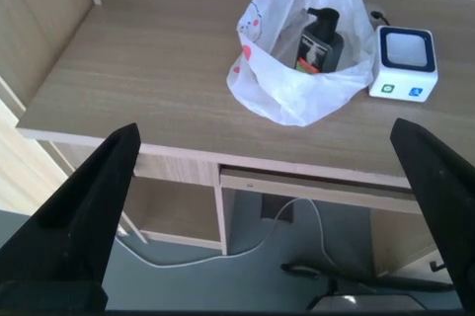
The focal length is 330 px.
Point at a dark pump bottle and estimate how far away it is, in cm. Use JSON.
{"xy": [320, 46], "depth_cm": 49.0}
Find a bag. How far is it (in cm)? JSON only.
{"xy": [289, 96], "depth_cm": 46.4}
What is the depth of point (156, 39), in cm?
63.0
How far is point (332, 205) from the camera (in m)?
1.213
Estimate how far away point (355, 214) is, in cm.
119.2
